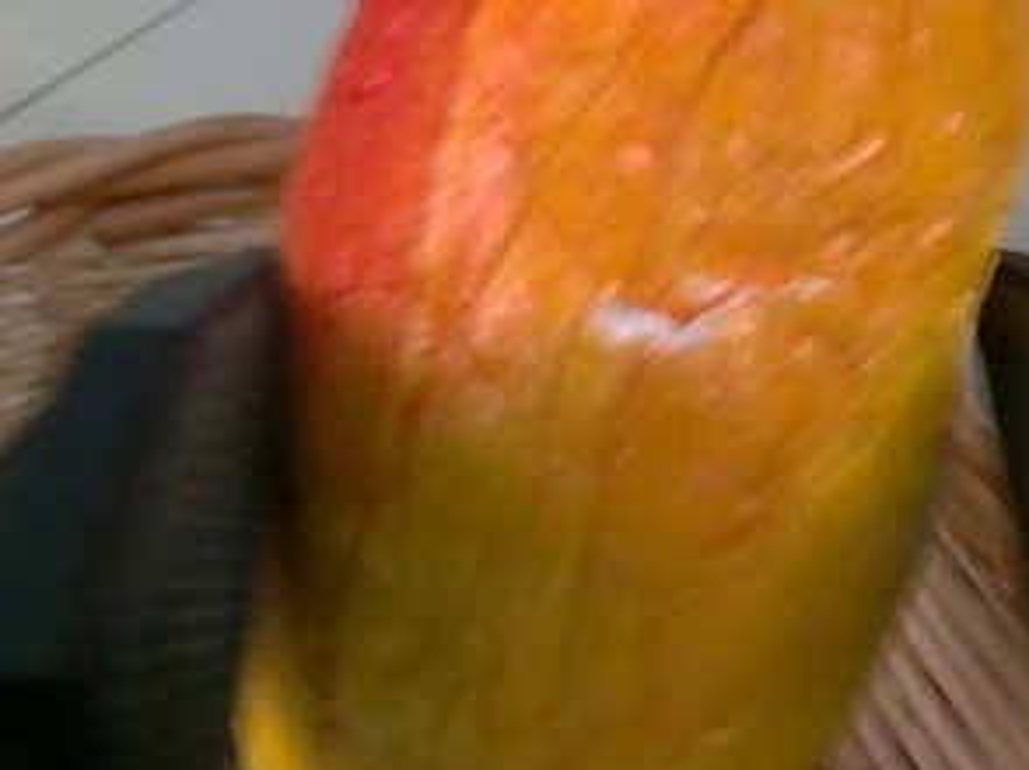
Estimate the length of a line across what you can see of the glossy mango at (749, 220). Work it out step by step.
Actual size ≈ 4.5 cm
Endpoints: (318, 101), (986, 286)
Size in pixels = √((986 − 318)² + (286 − 101)²) = 693 px
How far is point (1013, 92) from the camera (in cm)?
8.5
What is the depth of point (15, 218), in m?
0.205
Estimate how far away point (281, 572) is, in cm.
9.1
